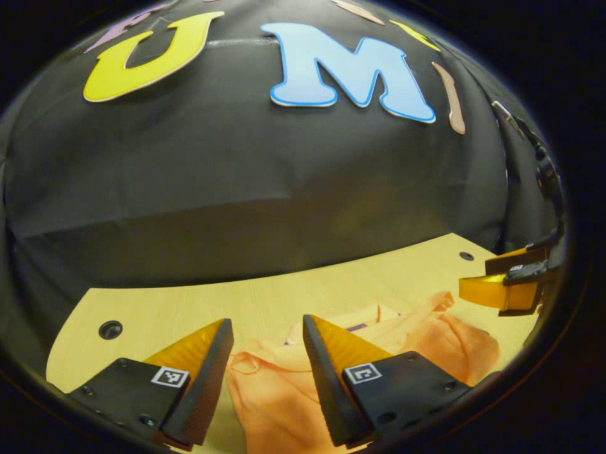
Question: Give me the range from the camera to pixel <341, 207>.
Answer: 40.1 cm

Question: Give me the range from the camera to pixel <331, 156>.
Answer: 35.0 cm

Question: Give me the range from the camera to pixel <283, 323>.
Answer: 27.7 cm

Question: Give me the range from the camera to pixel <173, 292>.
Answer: 31.6 cm

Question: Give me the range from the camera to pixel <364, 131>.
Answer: 35.4 cm

